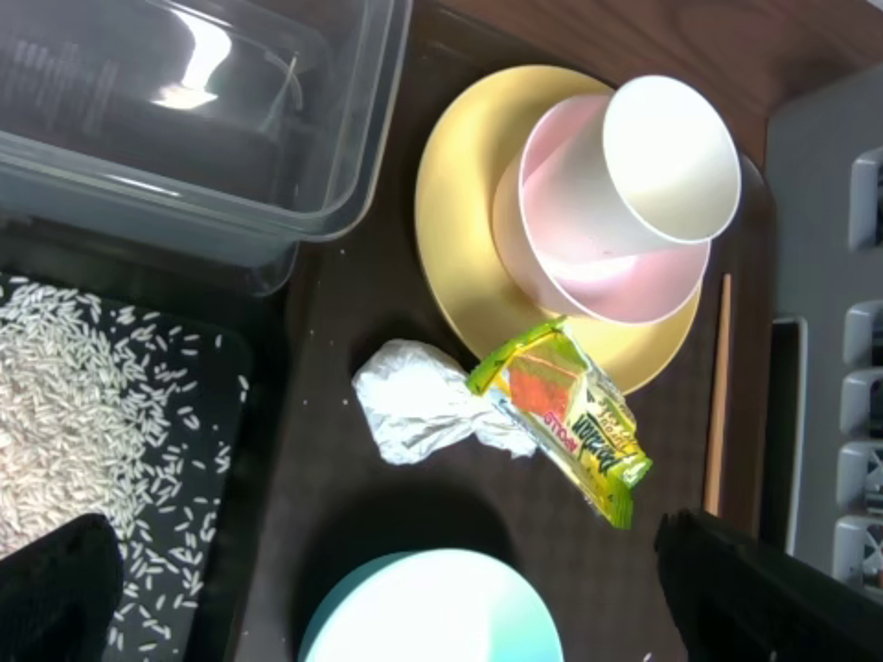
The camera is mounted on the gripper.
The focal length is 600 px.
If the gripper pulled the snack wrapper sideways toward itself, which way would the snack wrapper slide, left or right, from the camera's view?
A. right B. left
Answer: B.
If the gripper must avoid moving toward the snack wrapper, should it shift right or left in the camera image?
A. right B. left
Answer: B.
